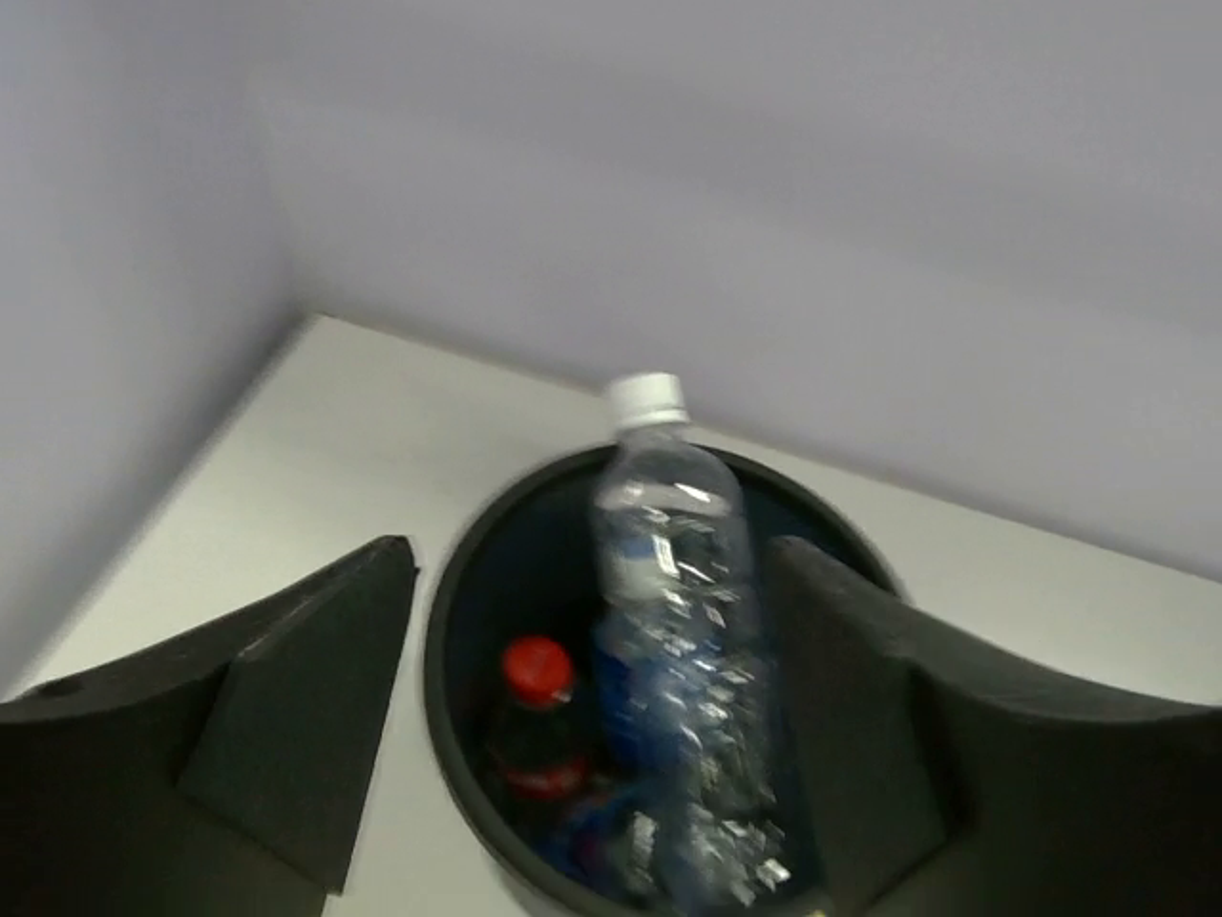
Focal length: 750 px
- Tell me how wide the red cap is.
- 1.3 inches.
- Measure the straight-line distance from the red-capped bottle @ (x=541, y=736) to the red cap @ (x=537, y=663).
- 1.3 inches.
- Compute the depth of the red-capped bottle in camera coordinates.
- 13.9 inches.
